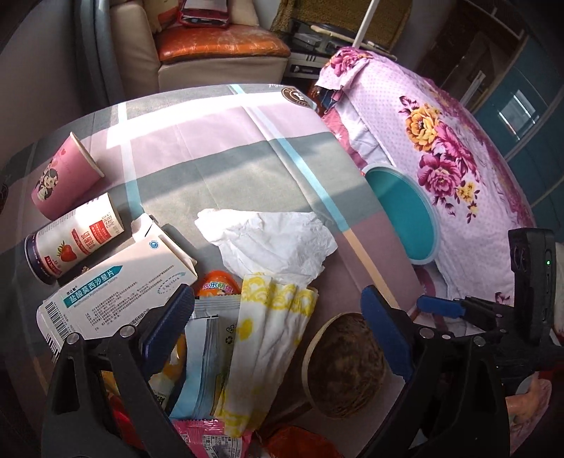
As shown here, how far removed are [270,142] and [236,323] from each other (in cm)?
23.6

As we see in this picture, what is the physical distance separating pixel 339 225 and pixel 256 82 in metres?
1.01

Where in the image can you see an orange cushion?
(219, 42)

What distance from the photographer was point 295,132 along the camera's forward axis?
1.016 ft

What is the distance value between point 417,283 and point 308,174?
21.1 cm

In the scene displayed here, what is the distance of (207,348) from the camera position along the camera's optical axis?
123 mm

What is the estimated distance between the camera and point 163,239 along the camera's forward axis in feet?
0.56

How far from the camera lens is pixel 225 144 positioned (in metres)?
0.27

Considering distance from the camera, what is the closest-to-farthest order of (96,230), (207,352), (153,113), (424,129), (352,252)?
(207,352) < (96,230) < (352,252) < (153,113) < (424,129)

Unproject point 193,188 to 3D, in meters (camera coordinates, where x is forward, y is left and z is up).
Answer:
(0.227, 0.092, 0.046)

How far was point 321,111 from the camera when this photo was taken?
751 mm

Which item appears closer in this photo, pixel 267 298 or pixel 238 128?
pixel 267 298

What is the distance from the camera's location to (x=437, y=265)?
49.2 centimetres

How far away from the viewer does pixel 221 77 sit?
2.637 ft

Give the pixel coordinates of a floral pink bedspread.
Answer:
(458, 148)

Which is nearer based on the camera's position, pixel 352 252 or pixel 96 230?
pixel 96 230

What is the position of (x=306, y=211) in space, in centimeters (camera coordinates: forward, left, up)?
(24.9, -3.5, 2.1)

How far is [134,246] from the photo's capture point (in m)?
0.15

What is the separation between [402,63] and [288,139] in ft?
9.21
